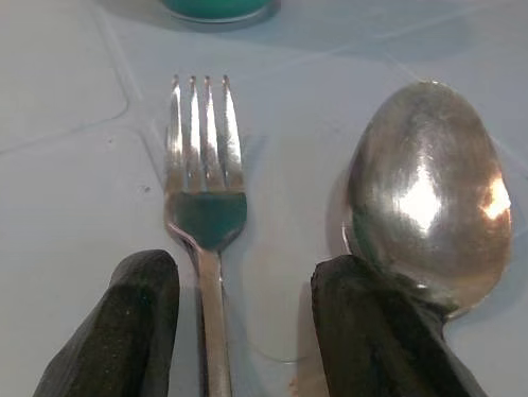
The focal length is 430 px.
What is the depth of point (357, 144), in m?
0.126
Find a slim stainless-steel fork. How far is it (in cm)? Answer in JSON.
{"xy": [204, 180], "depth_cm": 12.6}
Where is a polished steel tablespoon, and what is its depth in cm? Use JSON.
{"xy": [425, 191], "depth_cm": 10.3}
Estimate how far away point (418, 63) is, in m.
0.162
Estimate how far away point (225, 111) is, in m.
0.142
